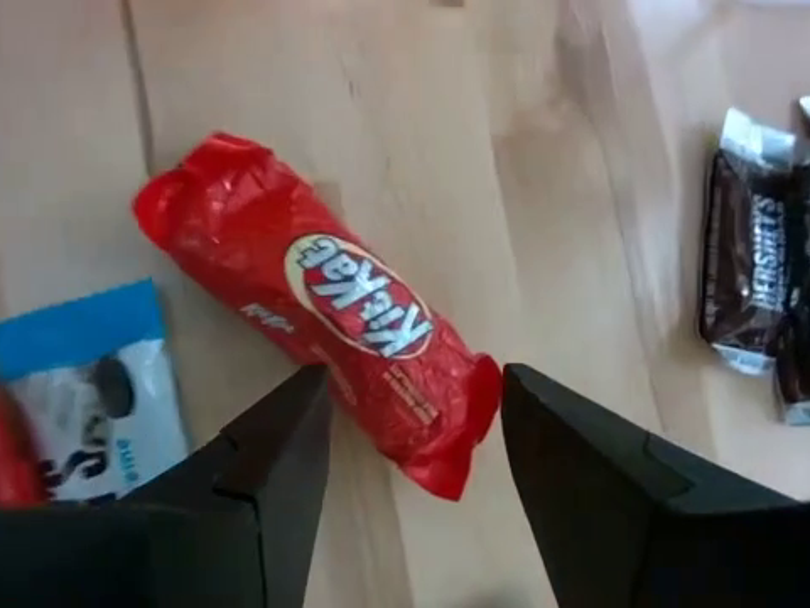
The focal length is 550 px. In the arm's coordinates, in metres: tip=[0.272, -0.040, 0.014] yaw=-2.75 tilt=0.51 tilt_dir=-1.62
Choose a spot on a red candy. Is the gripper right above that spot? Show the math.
Red candy: pixel (323, 321)
Spot straight below the gripper: (425, 394)
Error right in the picture: about -0.021 m
Error up in the picture: about 0.015 m
Picture right, in the arm's axes = (cos(yaw), sin(yaw)) = (cos(-2.75), sin(-2.75)) = (-0.924, -0.382)
Picture up, in the arm's axes = (-sin(yaw), cos(yaw)) = (0.382, -0.924)
Move = error right * picture right + error up * picture up = -0.021 * (-0.924, -0.382) + 0.015 * (0.382, -0.924) = (0.025, -0.006) m
Goal = tip + move = (0.272, -0.040) + (0.025, -0.006) = (0.297, -0.046) m
Length of the move = sqrt(0.025^2 + (-0.006)^2) = 0.026 m
Lined up (within 0.02 m)? 0.026 >= 0.02, so no
